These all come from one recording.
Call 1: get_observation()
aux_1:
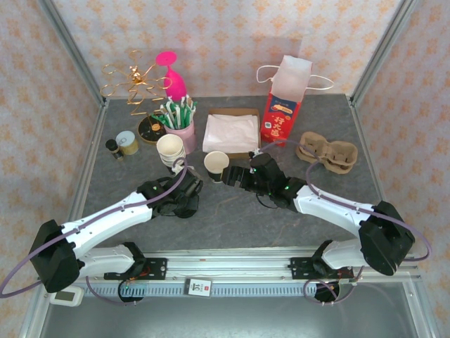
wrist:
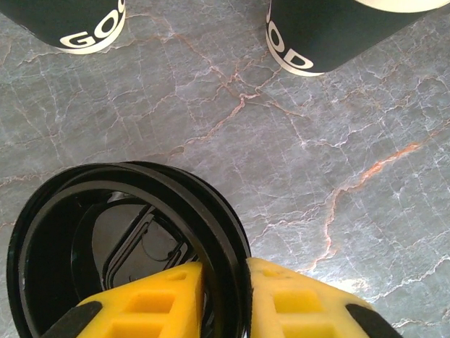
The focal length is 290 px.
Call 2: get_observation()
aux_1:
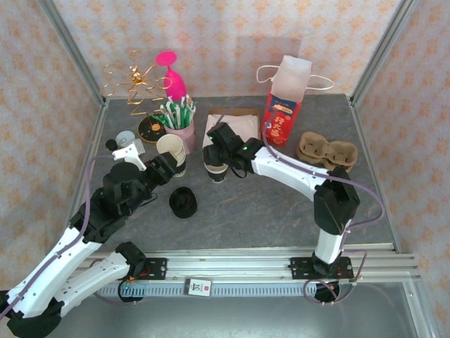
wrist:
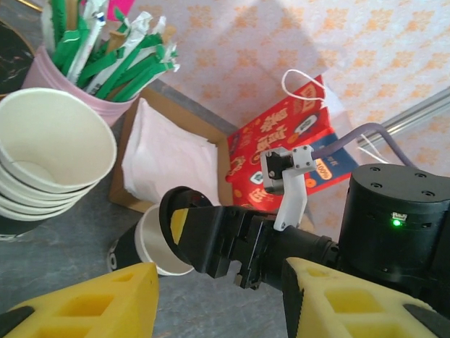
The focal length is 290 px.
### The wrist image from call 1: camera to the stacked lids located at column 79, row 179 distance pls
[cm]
9.2

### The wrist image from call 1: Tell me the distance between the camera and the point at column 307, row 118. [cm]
20.3

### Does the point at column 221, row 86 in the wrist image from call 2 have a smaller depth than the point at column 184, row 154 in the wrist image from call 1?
No.

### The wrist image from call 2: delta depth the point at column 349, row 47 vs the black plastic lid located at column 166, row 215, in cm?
36.8

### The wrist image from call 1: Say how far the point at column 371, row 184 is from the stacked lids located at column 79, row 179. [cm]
19.1

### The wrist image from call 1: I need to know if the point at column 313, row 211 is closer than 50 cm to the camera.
Yes.

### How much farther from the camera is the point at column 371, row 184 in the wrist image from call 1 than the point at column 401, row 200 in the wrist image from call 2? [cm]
4.4

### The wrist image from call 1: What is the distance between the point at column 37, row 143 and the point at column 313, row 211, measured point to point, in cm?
19.1

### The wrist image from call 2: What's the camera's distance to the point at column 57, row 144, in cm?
27.3

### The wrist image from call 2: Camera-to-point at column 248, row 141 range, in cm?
63.9

